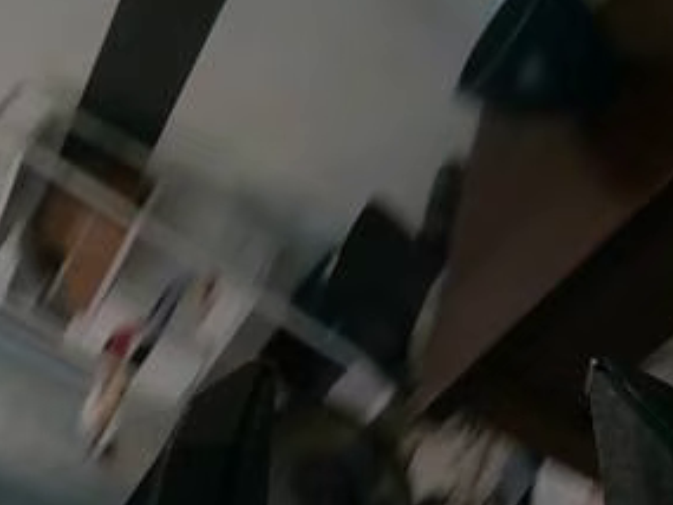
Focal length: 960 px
As for the spot at pixel (534, 430) and the spot at pixel (612, 263), the farther away is the spot at pixel (534, 430).
Relative to the spot at pixel (192, 425), the spot at pixel (624, 225) is further back by 32 cm.
The spot at pixel (567, 274) sits 45 cm from the camera.
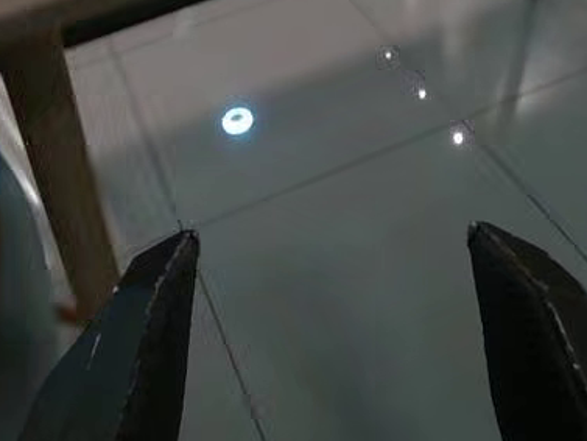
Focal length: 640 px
As for the spot at pixel (584, 371) and the spot at pixel (505, 162), the farther away is the spot at pixel (505, 162).
Relative to the spot at pixel (382, 357), the spot at pixel (346, 169) is further back by 19 cm.
The spot at pixel (486, 125) sits 107 cm from the camera.
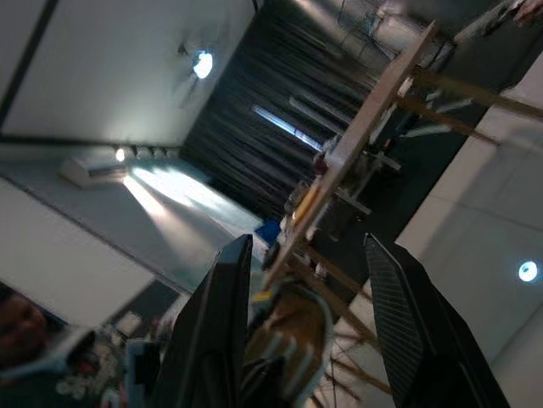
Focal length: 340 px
The spot at pixel (358, 136) sits 120 cm from the camera.
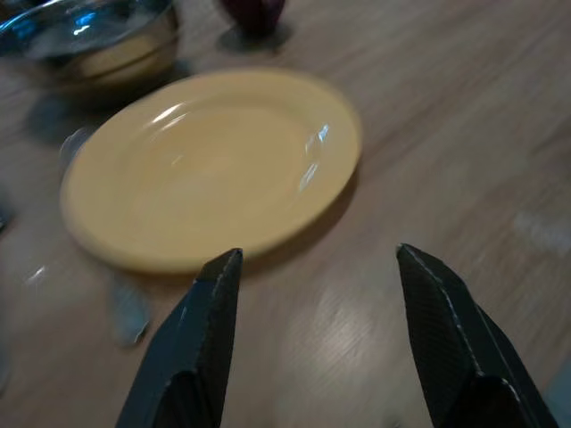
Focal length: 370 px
The spot at pixel (359, 104) sits 30 cm from the camera.
